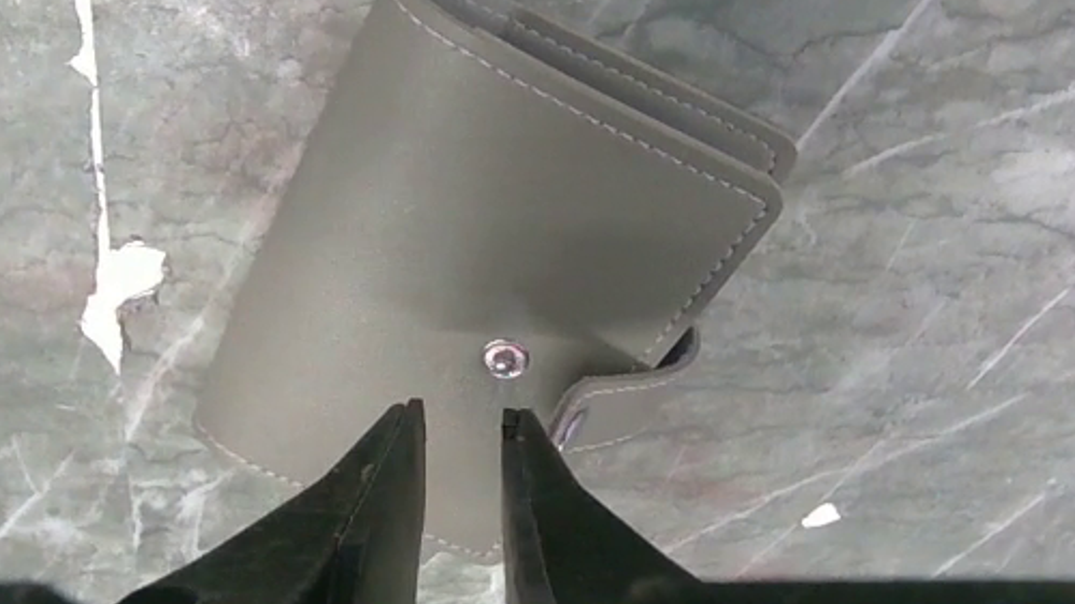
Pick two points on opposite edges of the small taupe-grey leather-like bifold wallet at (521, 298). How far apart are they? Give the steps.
Physical size ≈ 7.9 cm
Edge pixels: (287, 190), (681, 373)
Size in the image = √((681 − 287)² + (373 − 190)²) = 434 px
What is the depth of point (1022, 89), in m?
0.170
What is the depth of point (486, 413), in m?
0.169
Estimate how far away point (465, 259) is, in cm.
15.0
